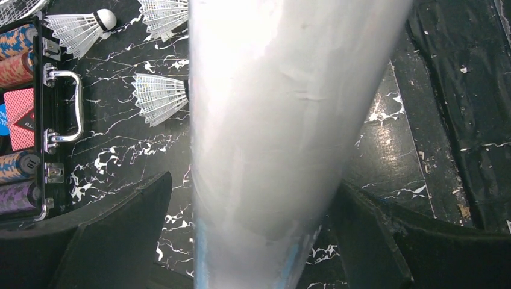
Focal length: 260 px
### A person facing the same way as the camera: which side of the tube is the white shuttlecock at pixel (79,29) on for them, left or right?
left

### If a person looks straight into the lens, is the tube on their left side relative to the white shuttlecock?
yes

### Pulled directly away from the camera, would the tube lead the way ahead of the white shuttlecock?
no

### Assuming the white shuttlecock and the tube were identical in real size, which would cover more pixels, the white shuttlecock or the tube?
the tube

